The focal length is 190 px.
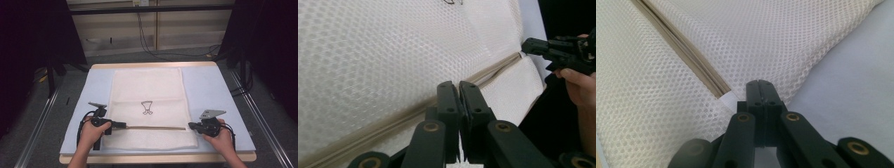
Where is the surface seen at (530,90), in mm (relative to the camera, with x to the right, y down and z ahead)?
(143, 12, 333)

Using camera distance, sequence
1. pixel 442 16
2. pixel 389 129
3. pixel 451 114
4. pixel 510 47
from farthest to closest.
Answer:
pixel 510 47
pixel 442 16
pixel 389 129
pixel 451 114

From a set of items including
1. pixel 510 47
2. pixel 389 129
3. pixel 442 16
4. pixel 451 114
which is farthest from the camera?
pixel 510 47

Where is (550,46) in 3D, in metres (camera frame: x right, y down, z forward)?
(0.182, -0.066, 0.340)

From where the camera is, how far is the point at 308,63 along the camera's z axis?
99 mm

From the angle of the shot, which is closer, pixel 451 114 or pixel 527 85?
pixel 451 114

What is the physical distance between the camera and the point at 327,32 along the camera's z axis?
0.356ft

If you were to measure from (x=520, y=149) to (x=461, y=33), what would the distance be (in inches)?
6.56

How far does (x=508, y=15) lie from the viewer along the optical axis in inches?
12.42

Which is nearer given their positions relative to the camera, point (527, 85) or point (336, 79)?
point (336, 79)

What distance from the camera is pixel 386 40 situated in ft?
0.452

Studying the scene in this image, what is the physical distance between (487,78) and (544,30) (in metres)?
0.374

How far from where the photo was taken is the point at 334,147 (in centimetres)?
8.4

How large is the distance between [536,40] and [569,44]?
0.183 ft

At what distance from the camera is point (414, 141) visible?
0.207ft

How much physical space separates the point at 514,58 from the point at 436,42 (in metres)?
0.189

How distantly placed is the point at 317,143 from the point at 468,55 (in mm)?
160

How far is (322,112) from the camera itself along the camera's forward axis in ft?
0.330

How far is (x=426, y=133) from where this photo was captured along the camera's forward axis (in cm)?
6.8

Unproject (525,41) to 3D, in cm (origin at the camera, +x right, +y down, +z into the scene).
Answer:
(14.0, -7.6, 34.5)

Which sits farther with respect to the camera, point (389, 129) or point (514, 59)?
point (514, 59)

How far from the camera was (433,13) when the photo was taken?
182 mm

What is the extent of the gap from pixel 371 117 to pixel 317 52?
0.048m
